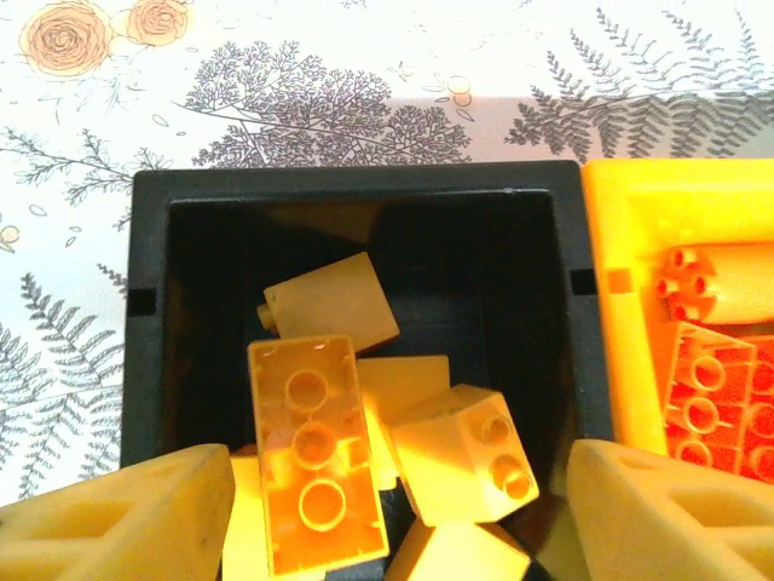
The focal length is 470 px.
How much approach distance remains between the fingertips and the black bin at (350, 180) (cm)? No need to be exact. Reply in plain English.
Looking down the gripper's axis, the fingertips are behind the black bin at (350, 180) by 6 cm.

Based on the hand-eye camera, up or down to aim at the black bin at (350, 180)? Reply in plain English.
In image space, the end effector points at the black bin at (350, 180) after moving up.

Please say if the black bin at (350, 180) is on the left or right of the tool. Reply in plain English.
In this image, the black bin at (350, 180) sits on the gripper's left.

